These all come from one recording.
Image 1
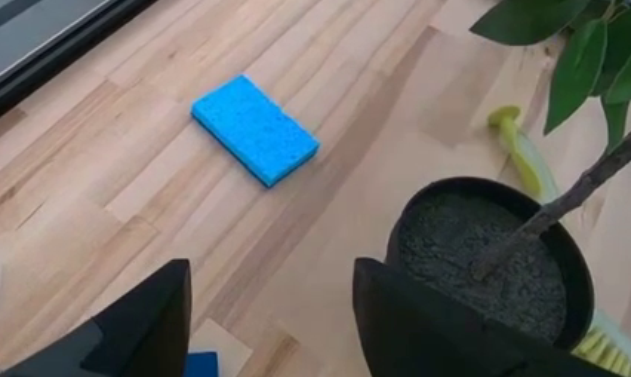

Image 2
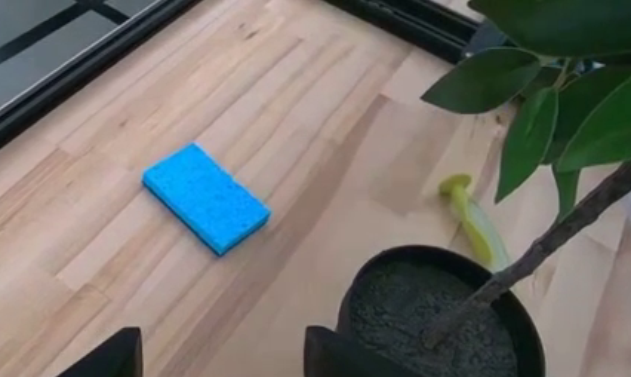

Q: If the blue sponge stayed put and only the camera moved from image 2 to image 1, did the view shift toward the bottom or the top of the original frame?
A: the bottom
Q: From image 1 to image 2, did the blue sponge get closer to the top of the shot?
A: no
